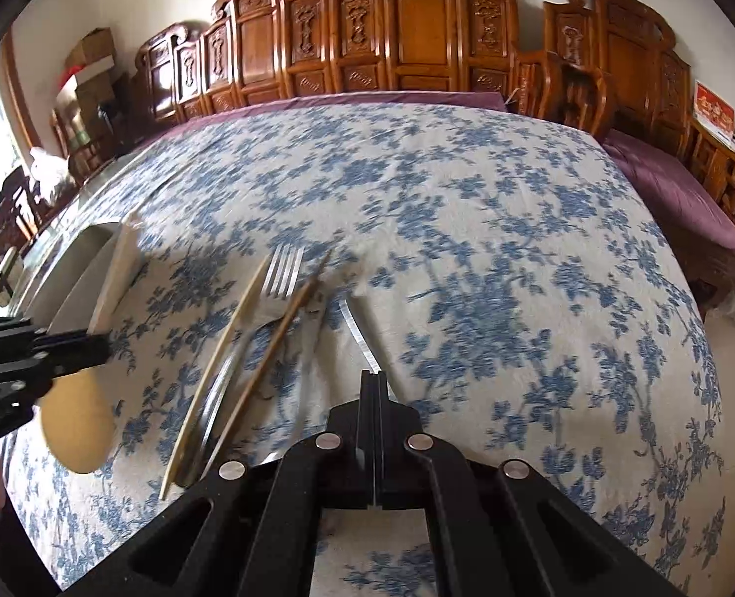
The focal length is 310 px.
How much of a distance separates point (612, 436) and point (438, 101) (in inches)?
38.74

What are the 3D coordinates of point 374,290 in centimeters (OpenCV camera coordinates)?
(0.5, -0.5, 20.4)

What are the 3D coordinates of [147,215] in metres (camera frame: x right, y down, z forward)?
(-0.308, -0.118, 0.334)

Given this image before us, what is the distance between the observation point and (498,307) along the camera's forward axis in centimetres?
18.4

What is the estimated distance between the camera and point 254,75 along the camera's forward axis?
3.354ft

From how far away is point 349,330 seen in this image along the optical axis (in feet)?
0.61

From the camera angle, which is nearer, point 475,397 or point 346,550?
point 346,550

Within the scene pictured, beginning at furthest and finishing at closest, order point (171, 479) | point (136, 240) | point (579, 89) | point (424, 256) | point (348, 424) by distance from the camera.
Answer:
1. point (579, 89)
2. point (136, 240)
3. point (424, 256)
4. point (171, 479)
5. point (348, 424)

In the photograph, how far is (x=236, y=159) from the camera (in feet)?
1.28

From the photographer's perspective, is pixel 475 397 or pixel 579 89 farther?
pixel 579 89

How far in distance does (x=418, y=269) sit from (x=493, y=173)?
171mm

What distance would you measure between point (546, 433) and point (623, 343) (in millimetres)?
93

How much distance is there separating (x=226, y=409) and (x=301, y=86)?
1.30 m

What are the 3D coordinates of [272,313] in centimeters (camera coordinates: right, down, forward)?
(-6.5, 1.0, 20.0)

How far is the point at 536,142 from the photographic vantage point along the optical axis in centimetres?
34.7

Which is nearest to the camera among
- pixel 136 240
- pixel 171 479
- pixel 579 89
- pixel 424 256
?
pixel 171 479

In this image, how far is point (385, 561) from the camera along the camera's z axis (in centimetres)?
10.2

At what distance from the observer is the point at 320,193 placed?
0.29 meters

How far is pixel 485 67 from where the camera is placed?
0.80 meters

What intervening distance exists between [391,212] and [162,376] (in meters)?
0.23

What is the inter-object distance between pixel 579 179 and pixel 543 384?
0.28 metres

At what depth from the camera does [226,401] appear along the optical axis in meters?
0.16
